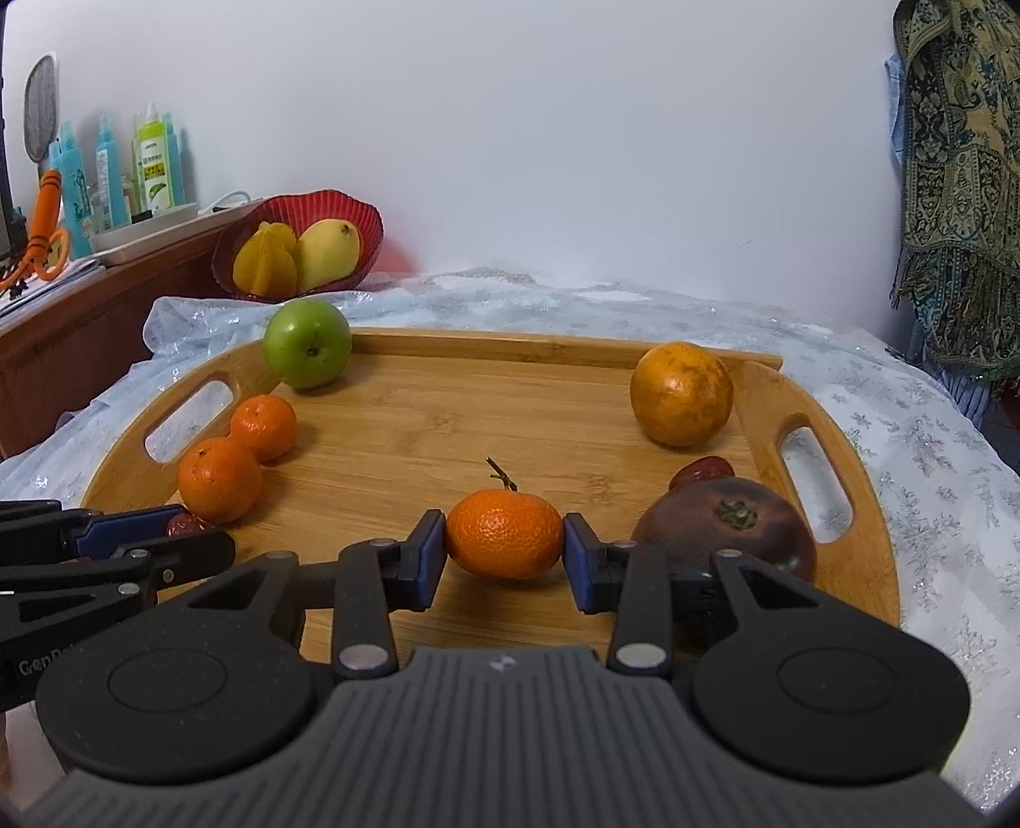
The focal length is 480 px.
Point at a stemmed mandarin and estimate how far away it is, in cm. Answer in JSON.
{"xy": [503, 534], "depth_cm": 12.9}
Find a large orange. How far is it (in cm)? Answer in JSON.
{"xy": [681, 393], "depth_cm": 20.8}
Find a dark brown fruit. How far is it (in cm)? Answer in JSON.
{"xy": [727, 532], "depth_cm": 12.6}
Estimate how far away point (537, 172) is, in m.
0.562
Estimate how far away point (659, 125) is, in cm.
49.5
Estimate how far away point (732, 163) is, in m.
0.496
